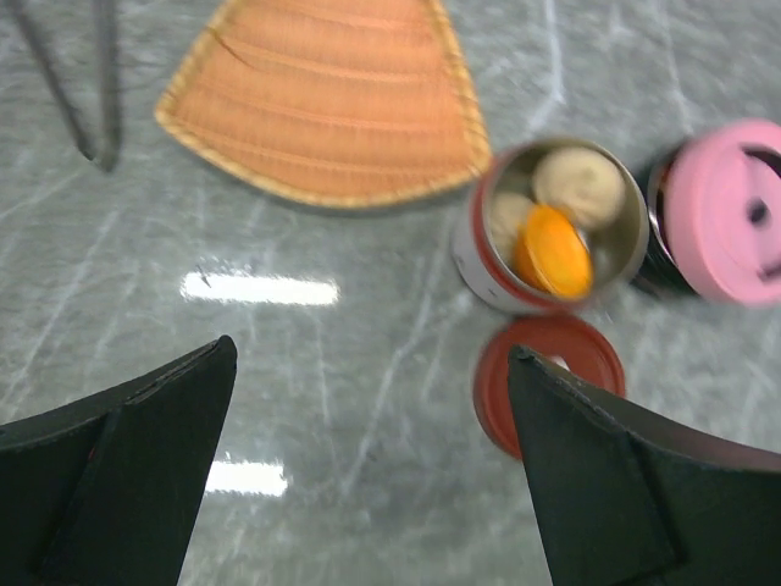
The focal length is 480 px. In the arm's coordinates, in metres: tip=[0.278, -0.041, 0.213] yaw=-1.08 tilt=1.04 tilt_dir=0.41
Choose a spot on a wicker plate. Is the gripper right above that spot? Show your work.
Wicker plate: pixel (330, 103)
Going straight down, the gripper lands at: (341, 361)
Gap right in the picture ≈ -0.015 m
Gap up in the picture ≈ 0.194 m
Picture right, in the arm's axes = (cos(yaw), sin(yaw)) = (cos(-1.08), sin(-1.08)) = (0.471, -0.882)
Picture up, in the arm's axes = (-sin(yaw), cos(yaw)) = (0.882, 0.471)
Move = gap right × picture right + gap up × picture up = -0.015 × (0.471, -0.882) + 0.194 × (0.882, 0.471) = (0.164, 0.105) m
Goal = tip + move = (0.278, -0.041) + (0.164, 0.105) = (0.442, 0.064) m
Length of the move = √(0.164² + 0.105²) = 0.195 m
Lined up (within 0.02 m)? 0.195 ≥ 0.02, so no
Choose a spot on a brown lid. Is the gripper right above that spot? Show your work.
Brown lid: pixel (563, 338)
Going straight down, the gripper lands at: (341, 361)
Gap right in the picture ≈ 0.164 m
Gap up in the picture ≈ 0.019 m
Picture right, in the arm's axes = (cos(yaw), sin(yaw)) = (cos(-1.08), sin(-1.08)) = (0.471, -0.882)
Picture up, in the arm's axes = (-sin(yaw), cos(yaw)) = (0.882, 0.471)
Move = gap right × picture right + gap up × picture up = 0.164 × (0.471, -0.882) + 0.019 × (0.882, 0.471) = (0.094, -0.136) m
Goal = tip + move = (0.278, -0.041) + (0.094, -0.136) = (0.372, -0.177) m
Length of the move = √(0.094² + (-0.136)²) = 0.165 m
Lined up (within 0.02 m)? 0.165 ≥ 0.02, so no
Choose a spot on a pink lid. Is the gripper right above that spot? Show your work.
Pink lid: pixel (723, 200)
Going straight down, the gripper lands at: (341, 361)
Gap right in the picture ≈ 0.238 m
Gap up in the picture ≈ 0.105 m
Picture right, in the arm's axes = (cos(yaw), sin(yaw)) = (cos(-1.08), sin(-1.08)) = (0.471, -0.882)
Picture up, in the arm's axes = (-sin(yaw), cos(yaw)) = (0.882, 0.471)
Move = gap right × picture right + gap up × picture up = 0.238 × (0.471, -0.882) + 0.105 × (0.882, 0.471) = (0.205, -0.160) m
Goal = tip + move = (0.278, -0.041) + (0.205, -0.160) = (0.483, -0.201) m
Length of the move = √(0.205² + (-0.160)²) = 0.260 m
Lined up (within 0.02 m)? 0.260 ≥ 0.02, so no
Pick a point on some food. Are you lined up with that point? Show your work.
Food: pixel (576, 180)
Going straight down, the gripper lands at: (341, 361)
Gap right in the picture ≈ 0.143 m
Gap up in the picture ≈ 0.116 m
Picture right, in the arm's axes = (cos(yaw), sin(yaw)) = (cos(-1.08), sin(-1.08)) = (0.471, -0.882)
Picture up, in the arm's axes = (-sin(yaw), cos(yaw)) = (0.882, 0.471)
Move = gap right × picture right + gap up × picture up = 0.143 × (0.471, -0.882) + 0.116 × (0.882, 0.471) = (0.170, -0.071) m
Goal = tip + move = (0.278, -0.041) + (0.170, -0.071) = (0.448, -0.112) m
Length of the move = √(0.170² + (-0.071)²) = 0.184 m
Lined up (within 0.02 m)? 0.184 ≥ 0.02, so no
